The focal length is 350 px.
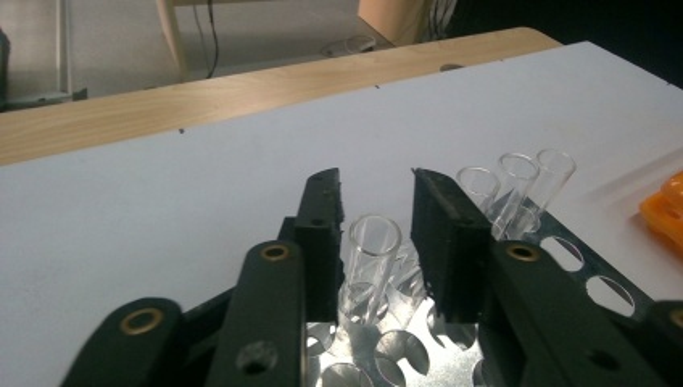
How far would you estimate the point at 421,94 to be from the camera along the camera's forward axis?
377mm

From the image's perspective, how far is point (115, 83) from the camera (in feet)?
4.92

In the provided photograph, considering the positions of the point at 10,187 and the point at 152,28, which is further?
the point at 152,28

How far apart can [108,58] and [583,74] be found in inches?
74.22

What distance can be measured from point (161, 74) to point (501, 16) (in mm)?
1438

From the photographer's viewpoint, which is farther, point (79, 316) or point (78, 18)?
point (78, 18)

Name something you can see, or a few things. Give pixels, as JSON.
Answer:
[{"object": "clear glass tube", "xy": [374, 242]}]

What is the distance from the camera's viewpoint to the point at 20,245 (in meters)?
0.21

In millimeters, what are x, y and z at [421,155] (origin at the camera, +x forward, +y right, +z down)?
(308, 70, -34)

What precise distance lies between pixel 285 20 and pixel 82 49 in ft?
3.43

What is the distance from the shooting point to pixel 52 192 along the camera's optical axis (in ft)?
0.77

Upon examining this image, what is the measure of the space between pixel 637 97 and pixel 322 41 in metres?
1.72

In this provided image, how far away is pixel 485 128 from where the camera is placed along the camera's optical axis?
0.35 m

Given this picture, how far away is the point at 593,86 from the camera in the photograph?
0.44 meters

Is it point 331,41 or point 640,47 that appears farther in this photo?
point 331,41

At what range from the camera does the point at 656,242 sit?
0.886ft

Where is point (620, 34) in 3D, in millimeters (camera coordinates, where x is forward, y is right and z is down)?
(998, 804, -458)

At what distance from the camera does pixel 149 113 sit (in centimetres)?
33.3
